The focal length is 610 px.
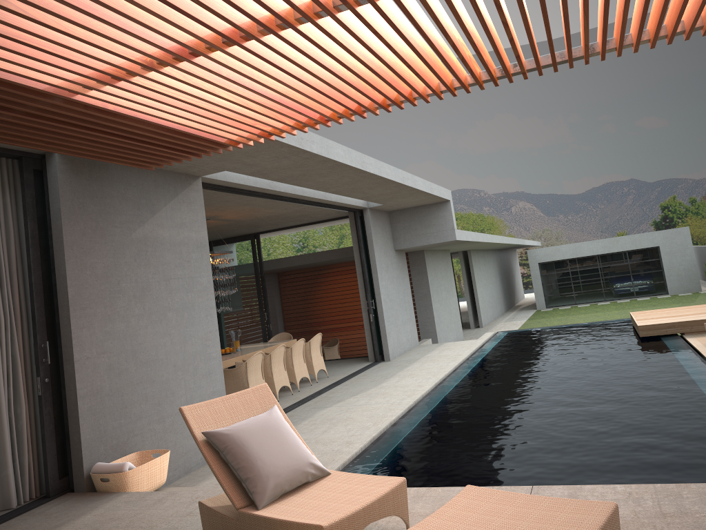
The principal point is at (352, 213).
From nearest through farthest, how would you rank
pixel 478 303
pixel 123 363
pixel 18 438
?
pixel 18 438, pixel 123 363, pixel 478 303

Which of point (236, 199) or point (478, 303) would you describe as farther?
point (478, 303)

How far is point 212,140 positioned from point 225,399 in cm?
224

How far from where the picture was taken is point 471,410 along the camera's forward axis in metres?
7.43

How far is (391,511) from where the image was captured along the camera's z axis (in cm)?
331

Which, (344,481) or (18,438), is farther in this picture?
(18,438)

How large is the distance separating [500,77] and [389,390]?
242 inches

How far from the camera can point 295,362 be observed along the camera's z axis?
34.6 feet

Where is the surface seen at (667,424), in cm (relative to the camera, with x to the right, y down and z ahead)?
(296, 198, 574)

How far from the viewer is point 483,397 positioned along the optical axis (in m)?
8.06

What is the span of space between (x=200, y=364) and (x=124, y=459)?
57.2 inches

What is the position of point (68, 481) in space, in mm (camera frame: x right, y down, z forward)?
(-2443, 2296, 5233)

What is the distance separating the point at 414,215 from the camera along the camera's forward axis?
14.2 m

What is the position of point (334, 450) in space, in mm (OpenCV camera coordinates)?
(-194, 2510, 6473)

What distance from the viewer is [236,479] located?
11.4 feet

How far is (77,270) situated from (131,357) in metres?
1.03

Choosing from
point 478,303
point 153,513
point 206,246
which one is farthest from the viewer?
point 478,303

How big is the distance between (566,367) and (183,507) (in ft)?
21.9

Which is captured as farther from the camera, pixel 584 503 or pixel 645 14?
pixel 645 14

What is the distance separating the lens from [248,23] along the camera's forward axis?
319cm

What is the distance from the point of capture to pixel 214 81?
3842 mm

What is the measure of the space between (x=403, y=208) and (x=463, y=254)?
10185 mm

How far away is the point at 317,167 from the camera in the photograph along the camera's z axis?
7.96 m
